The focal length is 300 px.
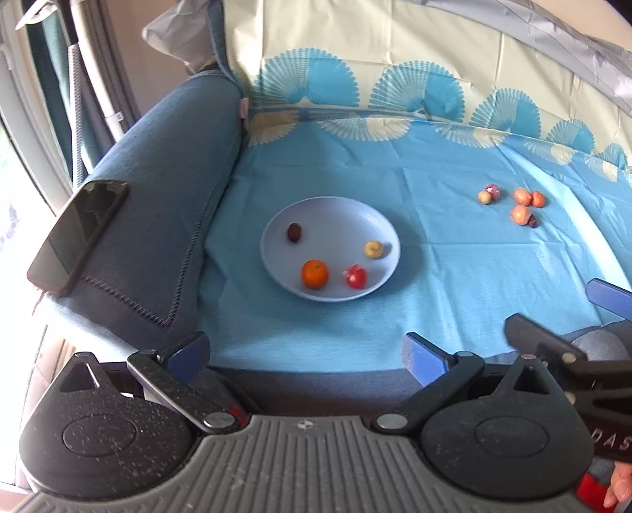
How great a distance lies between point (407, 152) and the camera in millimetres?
601

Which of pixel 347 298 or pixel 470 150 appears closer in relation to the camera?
pixel 347 298

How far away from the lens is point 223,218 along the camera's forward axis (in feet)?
1.60

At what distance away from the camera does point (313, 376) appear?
32.2 cm

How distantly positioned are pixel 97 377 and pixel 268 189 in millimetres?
499

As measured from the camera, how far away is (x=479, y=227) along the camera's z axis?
18.05 inches

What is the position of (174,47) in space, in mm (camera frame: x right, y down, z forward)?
(-342, -554, 543)

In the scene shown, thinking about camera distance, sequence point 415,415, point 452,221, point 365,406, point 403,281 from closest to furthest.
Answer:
1. point 415,415
2. point 365,406
3. point 403,281
4. point 452,221

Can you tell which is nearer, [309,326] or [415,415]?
[415,415]

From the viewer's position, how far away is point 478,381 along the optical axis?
0.08 meters

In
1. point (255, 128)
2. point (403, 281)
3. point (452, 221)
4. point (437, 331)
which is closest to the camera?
point (437, 331)

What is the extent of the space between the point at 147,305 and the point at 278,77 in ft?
2.00

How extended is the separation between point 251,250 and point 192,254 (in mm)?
89

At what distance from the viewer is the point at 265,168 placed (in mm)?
580

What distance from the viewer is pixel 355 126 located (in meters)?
0.66

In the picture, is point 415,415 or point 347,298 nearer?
point 415,415

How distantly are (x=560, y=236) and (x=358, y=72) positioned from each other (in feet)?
1.95

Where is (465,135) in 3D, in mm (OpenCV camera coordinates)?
(419, -342, 646)

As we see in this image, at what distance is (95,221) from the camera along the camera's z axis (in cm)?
26.0

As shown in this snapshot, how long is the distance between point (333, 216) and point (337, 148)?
230 millimetres

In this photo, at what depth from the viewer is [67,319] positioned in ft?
0.73

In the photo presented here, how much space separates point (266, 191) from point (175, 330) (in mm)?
317

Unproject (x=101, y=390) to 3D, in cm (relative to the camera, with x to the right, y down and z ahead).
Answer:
(-5.8, 3.6, 6.2)
